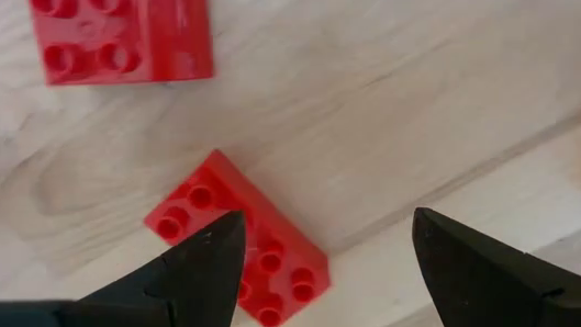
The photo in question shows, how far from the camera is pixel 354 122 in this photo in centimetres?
13.2

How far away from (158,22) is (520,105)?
0.421ft

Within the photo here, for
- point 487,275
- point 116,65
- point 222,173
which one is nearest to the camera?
point 487,275

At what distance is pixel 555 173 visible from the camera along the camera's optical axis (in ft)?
0.46

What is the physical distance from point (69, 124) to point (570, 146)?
0.623 ft

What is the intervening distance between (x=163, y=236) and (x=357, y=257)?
78 mm

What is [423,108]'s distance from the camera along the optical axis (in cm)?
13.1

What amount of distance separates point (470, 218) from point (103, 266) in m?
0.15

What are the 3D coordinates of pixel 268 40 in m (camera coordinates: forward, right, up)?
(0.122, -0.008, 0.042)

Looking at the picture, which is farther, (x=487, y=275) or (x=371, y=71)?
(x=371, y=71)

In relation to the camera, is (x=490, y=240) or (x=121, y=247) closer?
(x=490, y=240)

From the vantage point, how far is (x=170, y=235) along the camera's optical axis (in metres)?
0.13

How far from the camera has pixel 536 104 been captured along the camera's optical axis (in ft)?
0.43

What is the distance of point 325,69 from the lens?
0.13 meters

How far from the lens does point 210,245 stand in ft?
0.26

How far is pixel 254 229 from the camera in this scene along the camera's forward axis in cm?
12.5

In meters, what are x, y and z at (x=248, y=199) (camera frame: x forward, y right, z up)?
(0.127, -0.015, -0.013)

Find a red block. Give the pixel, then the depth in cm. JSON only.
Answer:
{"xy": [259, 226], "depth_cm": 12.5}
